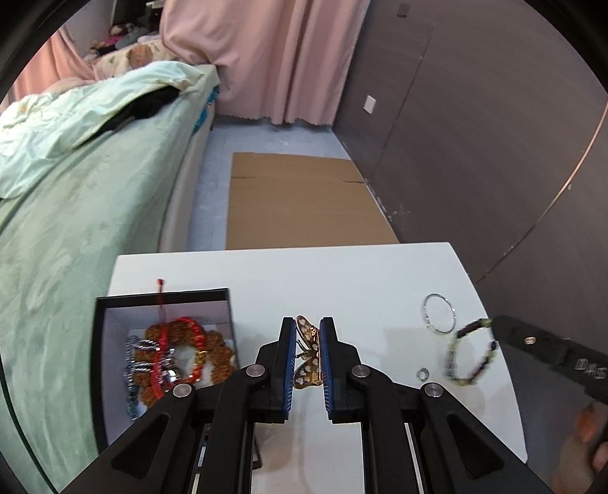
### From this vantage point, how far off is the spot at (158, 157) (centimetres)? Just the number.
36.7

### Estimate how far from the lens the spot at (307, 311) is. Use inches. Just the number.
8.4

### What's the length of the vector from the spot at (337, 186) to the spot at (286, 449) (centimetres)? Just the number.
110.1

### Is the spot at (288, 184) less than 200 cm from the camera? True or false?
true

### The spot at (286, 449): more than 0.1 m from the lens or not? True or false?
true

